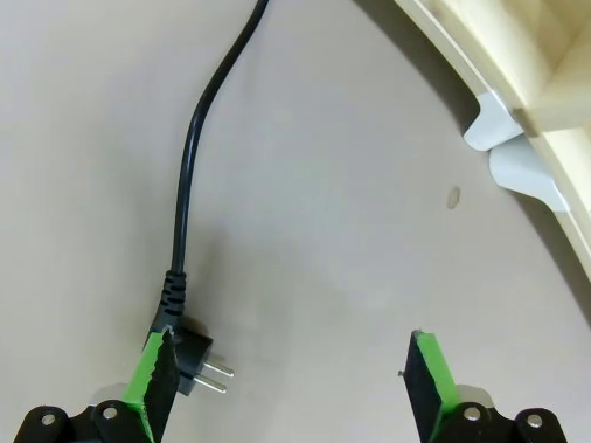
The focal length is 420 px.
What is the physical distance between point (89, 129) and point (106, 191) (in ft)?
0.13

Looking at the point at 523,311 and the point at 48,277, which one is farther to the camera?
the point at 523,311

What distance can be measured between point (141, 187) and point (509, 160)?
9.52 inches

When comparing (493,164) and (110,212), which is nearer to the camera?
(110,212)

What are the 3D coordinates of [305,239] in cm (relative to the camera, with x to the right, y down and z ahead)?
(0.6, 1.1, 25.7)

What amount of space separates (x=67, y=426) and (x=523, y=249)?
1.057ft

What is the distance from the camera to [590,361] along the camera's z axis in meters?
0.34

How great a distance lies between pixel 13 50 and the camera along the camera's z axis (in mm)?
206

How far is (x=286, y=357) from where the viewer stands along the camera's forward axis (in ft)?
0.85

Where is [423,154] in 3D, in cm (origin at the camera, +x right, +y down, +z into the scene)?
(8.6, -4.5, 27.4)

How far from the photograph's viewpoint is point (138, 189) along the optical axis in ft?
0.76

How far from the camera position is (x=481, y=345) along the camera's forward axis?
296 millimetres

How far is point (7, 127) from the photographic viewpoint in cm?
20.9

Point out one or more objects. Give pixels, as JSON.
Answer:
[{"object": "cable", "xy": [193, 133]}]

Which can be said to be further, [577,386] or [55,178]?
[577,386]

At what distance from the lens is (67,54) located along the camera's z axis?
0.708ft

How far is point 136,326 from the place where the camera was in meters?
0.23

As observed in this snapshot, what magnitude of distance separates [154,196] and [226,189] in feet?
0.14
